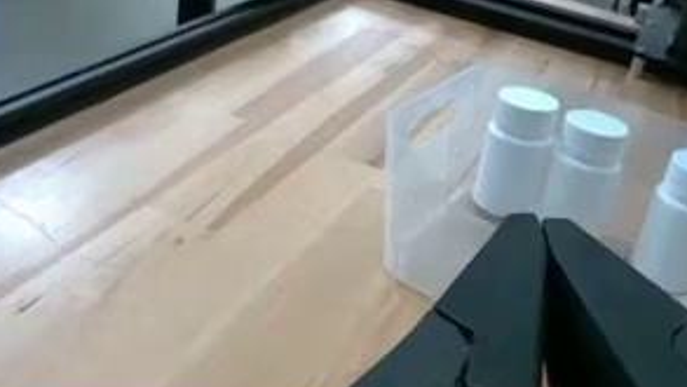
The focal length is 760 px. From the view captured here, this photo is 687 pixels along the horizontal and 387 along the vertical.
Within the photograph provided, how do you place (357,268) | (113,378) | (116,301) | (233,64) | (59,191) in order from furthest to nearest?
1. (233,64)
2. (59,191)
3. (357,268)
4. (116,301)
5. (113,378)

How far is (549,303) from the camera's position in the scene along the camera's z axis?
3.31 inches

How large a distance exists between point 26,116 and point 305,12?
31.6 centimetres

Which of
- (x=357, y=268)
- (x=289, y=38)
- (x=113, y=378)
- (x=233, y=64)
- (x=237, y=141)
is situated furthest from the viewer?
(x=289, y=38)

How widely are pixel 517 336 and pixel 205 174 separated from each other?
411 millimetres

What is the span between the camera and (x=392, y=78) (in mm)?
622

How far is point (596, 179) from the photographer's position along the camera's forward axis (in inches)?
16.04

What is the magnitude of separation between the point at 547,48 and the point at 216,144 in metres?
0.385

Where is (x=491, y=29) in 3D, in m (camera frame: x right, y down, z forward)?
(0.153, -0.170, 0.765)

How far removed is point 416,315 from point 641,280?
300 mm

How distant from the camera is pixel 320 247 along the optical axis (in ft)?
1.366

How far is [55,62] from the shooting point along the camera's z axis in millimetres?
2599

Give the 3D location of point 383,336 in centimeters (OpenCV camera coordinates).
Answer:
(2.0, 6.6, 36.1)

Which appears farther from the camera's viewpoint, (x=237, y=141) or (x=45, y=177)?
(x=237, y=141)

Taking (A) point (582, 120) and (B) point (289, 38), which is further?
(B) point (289, 38)

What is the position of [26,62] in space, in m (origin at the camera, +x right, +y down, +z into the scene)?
(-0.986, -0.424, 2.579)

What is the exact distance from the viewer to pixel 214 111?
1.766 ft

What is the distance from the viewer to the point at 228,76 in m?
0.590

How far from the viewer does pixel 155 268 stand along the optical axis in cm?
39.1

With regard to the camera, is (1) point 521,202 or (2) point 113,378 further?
(1) point 521,202

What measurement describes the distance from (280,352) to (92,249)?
115 mm

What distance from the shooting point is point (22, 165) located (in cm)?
45.7
